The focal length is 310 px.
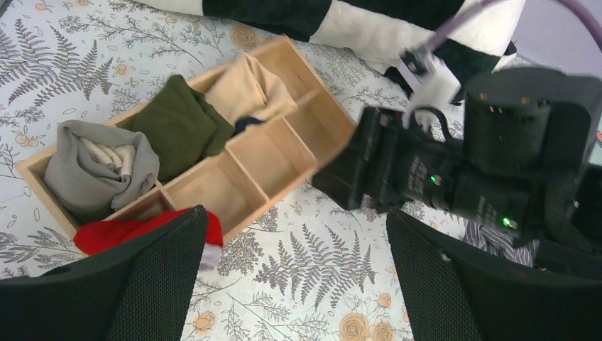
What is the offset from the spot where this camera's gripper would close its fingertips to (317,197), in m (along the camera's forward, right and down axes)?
(0.246, 0.022, 0.012)

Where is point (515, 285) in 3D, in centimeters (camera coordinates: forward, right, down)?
(6.1, 4.3, 2.3)

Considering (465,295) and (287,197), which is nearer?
(465,295)

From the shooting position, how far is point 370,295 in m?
0.384

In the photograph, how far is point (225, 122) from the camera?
299 mm

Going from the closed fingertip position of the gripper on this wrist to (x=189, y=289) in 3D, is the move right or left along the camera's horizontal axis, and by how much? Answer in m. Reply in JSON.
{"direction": "left", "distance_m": 0.044}

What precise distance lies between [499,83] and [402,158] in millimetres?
100

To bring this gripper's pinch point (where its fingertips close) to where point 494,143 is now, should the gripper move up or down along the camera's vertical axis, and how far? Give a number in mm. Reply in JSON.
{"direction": "up", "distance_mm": 38}

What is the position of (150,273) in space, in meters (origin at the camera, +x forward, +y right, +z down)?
(0.092, -0.046, 0.030)

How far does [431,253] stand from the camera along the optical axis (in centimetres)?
9.9

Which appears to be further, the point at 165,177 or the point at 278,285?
the point at 278,285

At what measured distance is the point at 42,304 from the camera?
54 millimetres

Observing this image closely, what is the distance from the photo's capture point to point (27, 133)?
0.303 meters

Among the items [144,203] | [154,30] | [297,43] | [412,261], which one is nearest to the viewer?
[412,261]

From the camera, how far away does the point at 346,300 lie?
37.1cm

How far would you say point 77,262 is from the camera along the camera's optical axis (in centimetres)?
7.9

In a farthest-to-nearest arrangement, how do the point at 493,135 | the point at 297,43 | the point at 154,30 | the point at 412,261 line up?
the point at 297,43 > the point at 154,30 > the point at 493,135 > the point at 412,261

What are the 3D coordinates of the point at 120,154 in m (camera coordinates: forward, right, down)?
(0.256, -0.154, -0.016)

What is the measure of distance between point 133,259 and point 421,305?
9.5 cm

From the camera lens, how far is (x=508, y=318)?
6.3 centimetres

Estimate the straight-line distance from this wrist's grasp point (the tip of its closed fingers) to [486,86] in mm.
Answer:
141

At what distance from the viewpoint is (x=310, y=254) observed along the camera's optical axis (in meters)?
0.371

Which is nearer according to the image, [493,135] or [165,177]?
[493,135]

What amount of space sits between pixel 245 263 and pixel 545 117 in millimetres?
296

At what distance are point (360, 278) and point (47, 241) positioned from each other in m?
0.337

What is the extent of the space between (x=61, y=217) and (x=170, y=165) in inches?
3.69

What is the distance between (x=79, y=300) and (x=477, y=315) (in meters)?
0.090
